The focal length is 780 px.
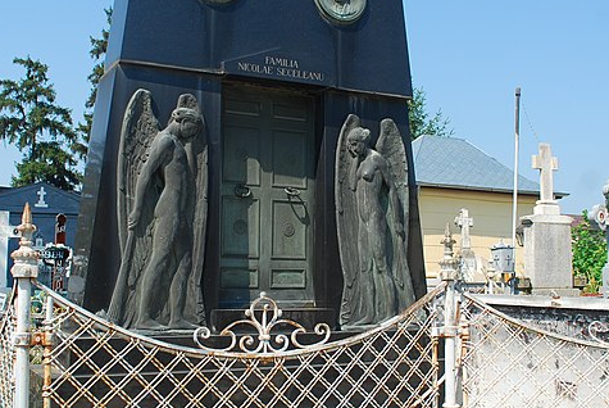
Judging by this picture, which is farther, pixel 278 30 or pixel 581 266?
pixel 581 266

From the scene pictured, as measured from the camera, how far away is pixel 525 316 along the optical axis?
19.7 feet

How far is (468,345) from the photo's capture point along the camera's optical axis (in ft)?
13.5

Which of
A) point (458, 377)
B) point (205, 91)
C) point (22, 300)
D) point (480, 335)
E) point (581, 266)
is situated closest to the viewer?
point (22, 300)

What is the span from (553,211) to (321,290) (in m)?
9.18

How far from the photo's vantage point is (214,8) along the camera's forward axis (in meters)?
7.00

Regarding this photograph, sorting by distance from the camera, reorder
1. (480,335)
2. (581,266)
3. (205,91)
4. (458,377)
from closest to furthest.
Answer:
(458,377)
(480,335)
(205,91)
(581,266)

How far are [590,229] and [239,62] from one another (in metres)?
21.3

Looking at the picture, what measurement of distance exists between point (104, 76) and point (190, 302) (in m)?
2.16

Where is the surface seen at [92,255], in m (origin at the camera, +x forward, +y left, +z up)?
(6.40, 1.71, -0.42)

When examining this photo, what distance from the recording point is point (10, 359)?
3208 millimetres

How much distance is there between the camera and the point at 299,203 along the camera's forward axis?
7.41m

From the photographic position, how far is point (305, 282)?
7369 millimetres

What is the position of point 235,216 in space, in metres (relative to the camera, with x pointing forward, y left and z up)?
(7.12, 0.62, -0.11)

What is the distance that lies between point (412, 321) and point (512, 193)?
21.8 meters

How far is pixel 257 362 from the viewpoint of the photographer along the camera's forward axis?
3469mm

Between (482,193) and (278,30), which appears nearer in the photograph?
(278,30)

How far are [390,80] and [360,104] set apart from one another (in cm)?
44

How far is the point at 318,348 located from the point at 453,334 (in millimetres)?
671

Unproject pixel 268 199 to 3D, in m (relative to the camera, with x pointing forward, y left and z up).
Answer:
(7.30, 0.33, 0.04)

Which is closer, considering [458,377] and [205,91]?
[458,377]

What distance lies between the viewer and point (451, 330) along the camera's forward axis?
3.69 metres

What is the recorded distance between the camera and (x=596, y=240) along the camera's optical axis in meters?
24.0
